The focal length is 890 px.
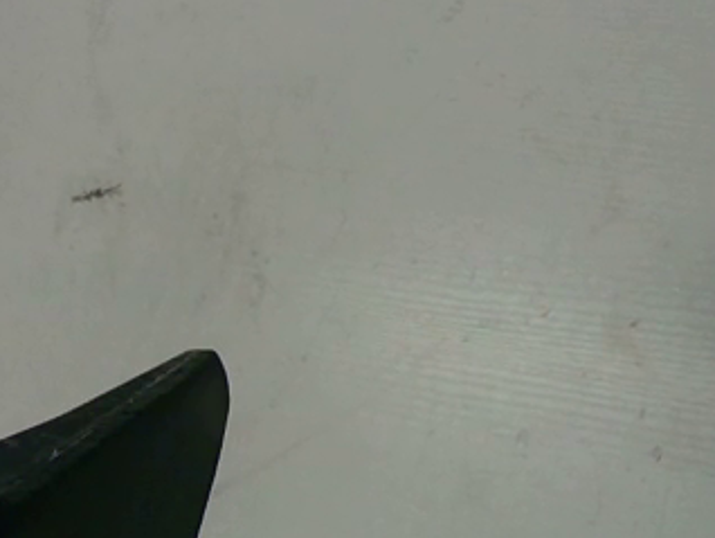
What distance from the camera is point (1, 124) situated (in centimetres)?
50.1

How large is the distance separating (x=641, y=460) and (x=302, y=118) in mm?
219

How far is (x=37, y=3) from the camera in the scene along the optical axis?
1.685 ft

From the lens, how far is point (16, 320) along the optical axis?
1.519ft

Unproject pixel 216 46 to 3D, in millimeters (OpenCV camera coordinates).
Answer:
(-69, -112, 456)

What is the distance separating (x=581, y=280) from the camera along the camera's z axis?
0.351m

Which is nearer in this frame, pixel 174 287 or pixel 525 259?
pixel 525 259

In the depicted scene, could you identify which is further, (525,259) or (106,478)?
(525,259)

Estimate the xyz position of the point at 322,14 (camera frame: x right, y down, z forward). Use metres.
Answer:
(-0.016, -0.124, 0.435)

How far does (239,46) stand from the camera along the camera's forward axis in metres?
0.450

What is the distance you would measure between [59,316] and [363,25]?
20.3cm

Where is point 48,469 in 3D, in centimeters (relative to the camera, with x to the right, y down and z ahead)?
(-3.2, 2.1, 10.0)

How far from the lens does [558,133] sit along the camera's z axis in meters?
0.370

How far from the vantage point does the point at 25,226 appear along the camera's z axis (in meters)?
0.476

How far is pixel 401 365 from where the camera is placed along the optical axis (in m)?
0.374

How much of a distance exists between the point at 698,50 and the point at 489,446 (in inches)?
7.31

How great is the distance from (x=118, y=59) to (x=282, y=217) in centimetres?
13.9

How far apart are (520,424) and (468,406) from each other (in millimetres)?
23

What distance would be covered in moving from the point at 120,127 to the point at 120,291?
86mm

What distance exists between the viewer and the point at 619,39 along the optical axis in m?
0.369

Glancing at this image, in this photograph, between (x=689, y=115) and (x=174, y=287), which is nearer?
(x=689, y=115)

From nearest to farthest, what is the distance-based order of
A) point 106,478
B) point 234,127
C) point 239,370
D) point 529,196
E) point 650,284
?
point 106,478
point 650,284
point 529,196
point 239,370
point 234,127

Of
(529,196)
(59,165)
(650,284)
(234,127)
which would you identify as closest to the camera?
(650,284)
